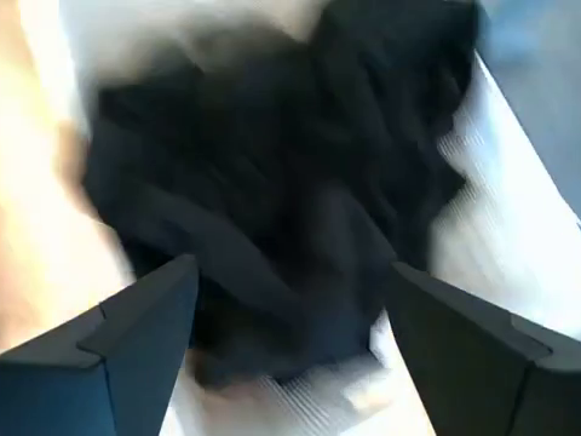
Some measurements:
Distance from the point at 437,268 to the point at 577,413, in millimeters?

around 270 millimeters

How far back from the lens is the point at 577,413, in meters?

around 0.053 meters

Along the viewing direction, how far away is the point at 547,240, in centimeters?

around 30.2 centimeters

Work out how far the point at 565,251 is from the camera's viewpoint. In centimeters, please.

around 29.9 centimeters

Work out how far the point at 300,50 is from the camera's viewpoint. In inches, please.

around 12.7 inches

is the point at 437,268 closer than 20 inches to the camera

yes

